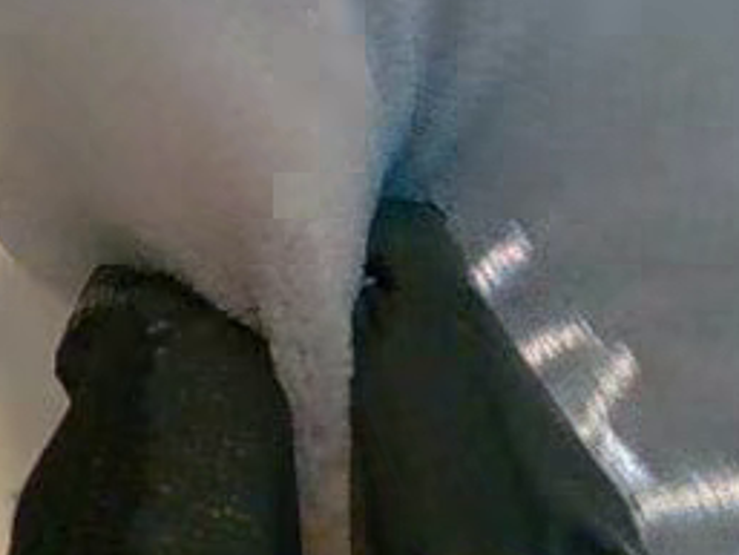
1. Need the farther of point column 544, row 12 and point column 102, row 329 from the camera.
point column 544, row 12
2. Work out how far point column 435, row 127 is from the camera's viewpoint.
about 3.9 in
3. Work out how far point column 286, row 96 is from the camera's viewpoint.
about 2.9 in
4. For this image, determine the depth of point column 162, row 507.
about 2.5 in
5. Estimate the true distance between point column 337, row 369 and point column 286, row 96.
about 0.7 in
